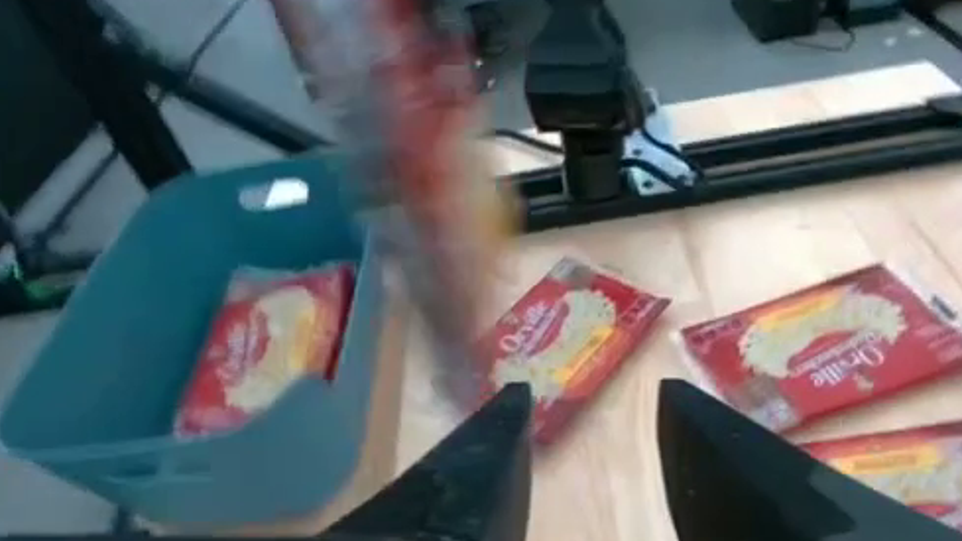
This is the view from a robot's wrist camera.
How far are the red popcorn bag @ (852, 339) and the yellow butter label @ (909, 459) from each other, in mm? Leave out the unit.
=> 91
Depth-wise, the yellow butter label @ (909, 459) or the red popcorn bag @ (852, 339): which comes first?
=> yellow butter label
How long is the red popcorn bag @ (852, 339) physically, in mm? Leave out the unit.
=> 172
